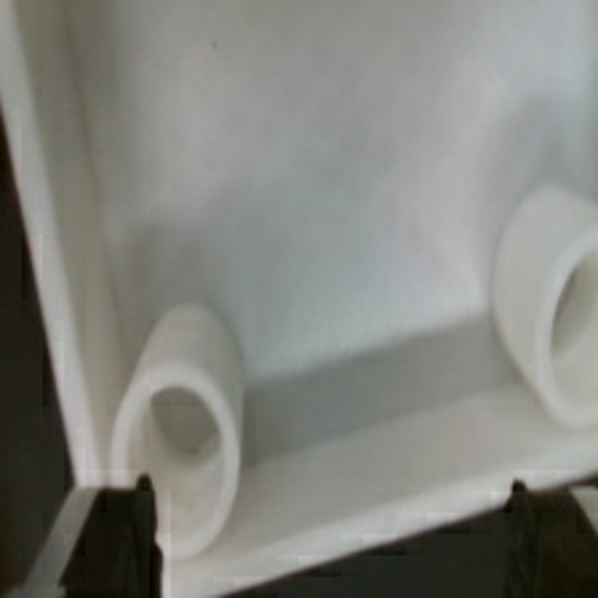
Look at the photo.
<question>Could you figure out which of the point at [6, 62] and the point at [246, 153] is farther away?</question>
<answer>the point at [246, 153]</answer>
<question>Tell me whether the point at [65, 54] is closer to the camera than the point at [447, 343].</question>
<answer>yes</answer>
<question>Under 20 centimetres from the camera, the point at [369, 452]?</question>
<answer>yes</answer>
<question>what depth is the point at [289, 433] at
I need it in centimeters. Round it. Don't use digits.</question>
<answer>fourteen centimetres</answer>
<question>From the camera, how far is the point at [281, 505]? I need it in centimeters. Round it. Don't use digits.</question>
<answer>thirteen centimetres</answer>
